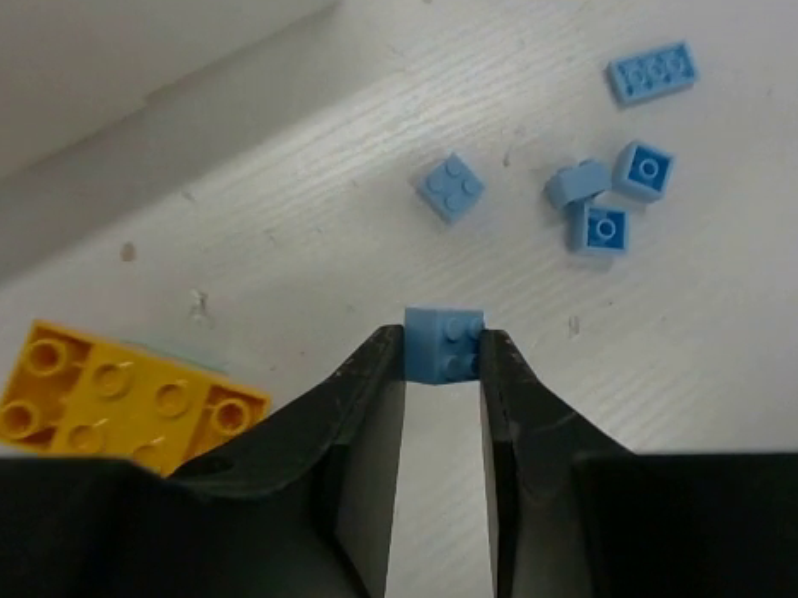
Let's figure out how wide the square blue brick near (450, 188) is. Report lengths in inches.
0.7
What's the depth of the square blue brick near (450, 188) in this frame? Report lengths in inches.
8.6
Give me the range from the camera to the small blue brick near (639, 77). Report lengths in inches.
9.5
